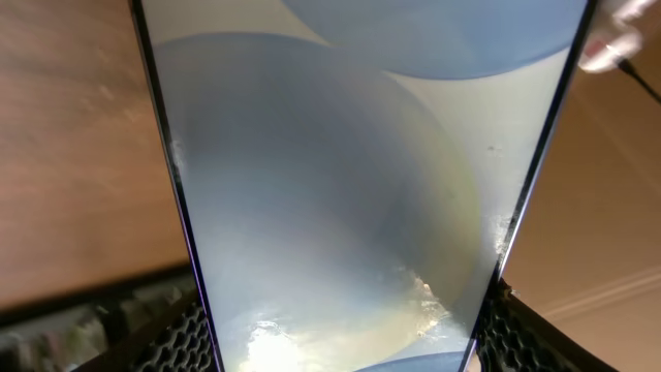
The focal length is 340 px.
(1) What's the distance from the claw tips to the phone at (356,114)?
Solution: 2.2 in, roughly.
